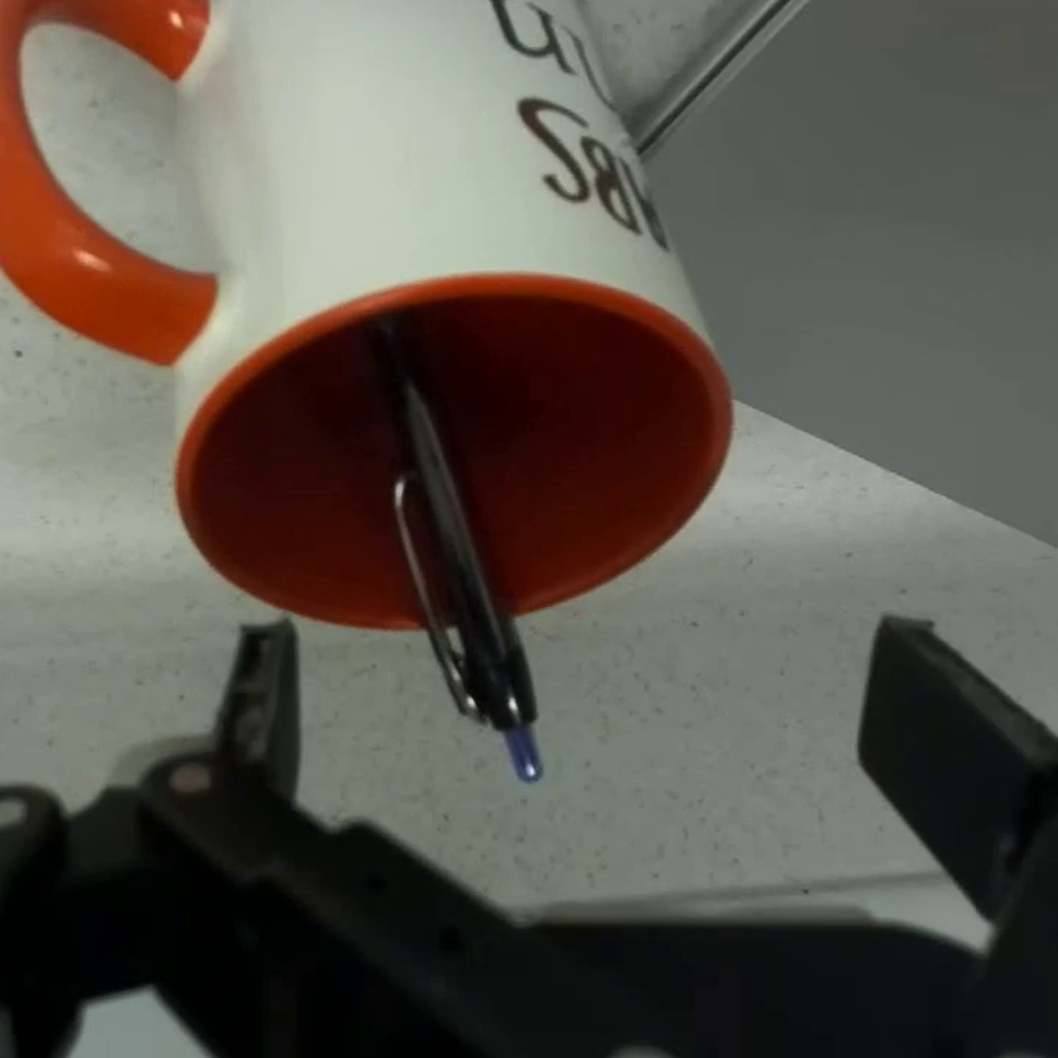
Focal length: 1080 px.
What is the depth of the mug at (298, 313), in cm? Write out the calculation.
Real size ≈ 8.4 cm
Endpoints: (49, 313), (698, 313)
Size in the image = 698 - 49 = 649 px
Distance = focal length × real size / size in the image = 1080 × 8.4 / 649 = 14.0 cm
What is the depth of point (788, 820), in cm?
35.6
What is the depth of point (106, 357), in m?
0.27
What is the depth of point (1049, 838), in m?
0.10
